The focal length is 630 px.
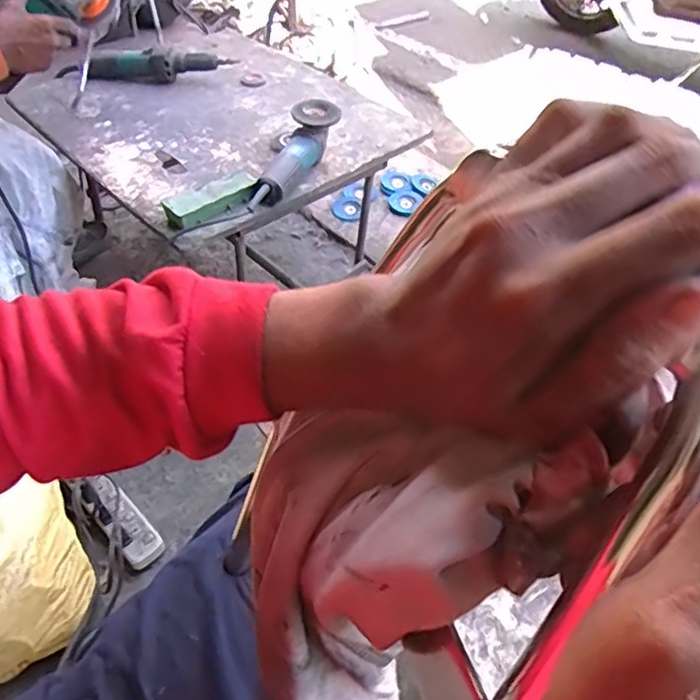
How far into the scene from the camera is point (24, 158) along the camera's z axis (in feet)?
3.766

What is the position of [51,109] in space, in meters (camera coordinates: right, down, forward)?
(-0.662, -0.535, 1.333)

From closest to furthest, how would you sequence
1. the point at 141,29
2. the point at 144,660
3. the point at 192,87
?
1. the point at 144,660
2. the point at 192,87
3. the point at 141,29

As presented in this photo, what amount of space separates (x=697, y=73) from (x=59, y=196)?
7.823ft

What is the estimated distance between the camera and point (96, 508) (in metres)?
1.100

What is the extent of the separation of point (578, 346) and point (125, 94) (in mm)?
1543

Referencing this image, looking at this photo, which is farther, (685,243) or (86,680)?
(86,680)

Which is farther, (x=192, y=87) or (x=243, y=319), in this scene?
(x=192, y=87)

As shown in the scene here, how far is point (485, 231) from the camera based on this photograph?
0.585ft

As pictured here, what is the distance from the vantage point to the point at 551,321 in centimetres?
17.0

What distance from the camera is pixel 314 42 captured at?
2.638 metres

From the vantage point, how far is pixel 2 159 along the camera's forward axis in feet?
3.549

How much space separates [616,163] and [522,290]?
46 mm

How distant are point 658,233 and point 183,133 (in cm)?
133.1

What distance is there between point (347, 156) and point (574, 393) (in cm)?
122.3

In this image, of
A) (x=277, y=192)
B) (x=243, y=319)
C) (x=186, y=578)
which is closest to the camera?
(x=243, y=319)

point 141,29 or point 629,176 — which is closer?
point 629,176

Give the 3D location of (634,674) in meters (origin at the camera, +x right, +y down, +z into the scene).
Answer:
(0.056, 0.064, 0.129)

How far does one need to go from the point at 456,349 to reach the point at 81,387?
0.528ft

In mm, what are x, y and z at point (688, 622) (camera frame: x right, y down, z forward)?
(65, 52, 127)

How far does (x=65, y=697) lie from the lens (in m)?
0.441

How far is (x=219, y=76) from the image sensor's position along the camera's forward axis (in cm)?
150.3

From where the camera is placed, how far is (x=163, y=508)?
116.2cm
